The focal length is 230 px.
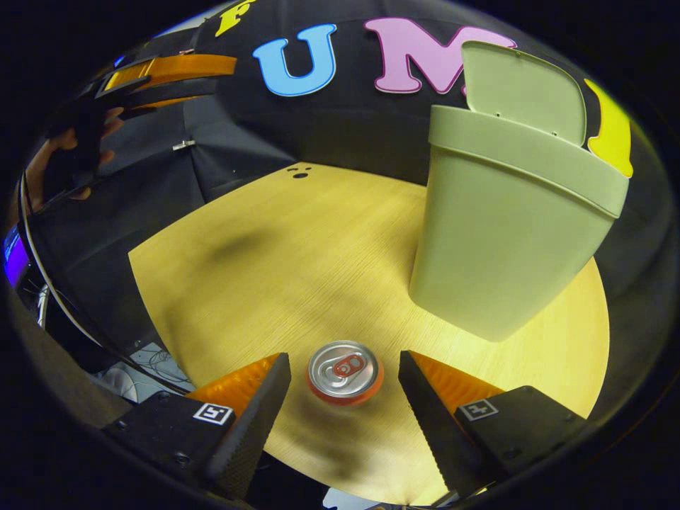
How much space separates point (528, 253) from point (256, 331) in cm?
32.9

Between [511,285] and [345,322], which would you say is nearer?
[511,285]

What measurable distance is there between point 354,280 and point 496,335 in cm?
22.9

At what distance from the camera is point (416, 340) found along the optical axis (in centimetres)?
25.7

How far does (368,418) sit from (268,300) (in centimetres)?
22.8

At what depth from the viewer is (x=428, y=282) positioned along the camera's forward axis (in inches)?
10.59

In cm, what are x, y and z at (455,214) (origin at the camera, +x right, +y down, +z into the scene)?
(10.8, -4.4, 19.2)

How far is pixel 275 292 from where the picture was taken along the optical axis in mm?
330

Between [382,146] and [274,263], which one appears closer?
[274,263]

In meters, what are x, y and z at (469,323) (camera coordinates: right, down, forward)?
(0.169, 0.100, 0.250)

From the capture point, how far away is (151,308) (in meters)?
0.30

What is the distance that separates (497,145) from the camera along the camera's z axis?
4.86 inches

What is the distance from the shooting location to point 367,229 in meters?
0.46

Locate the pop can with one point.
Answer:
(344, 371)

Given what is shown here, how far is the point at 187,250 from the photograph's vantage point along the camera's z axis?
0.43 meters

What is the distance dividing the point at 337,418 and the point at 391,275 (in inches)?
9.80

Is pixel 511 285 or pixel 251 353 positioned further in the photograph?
pixel 251 353

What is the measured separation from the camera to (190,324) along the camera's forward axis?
278 millimetres
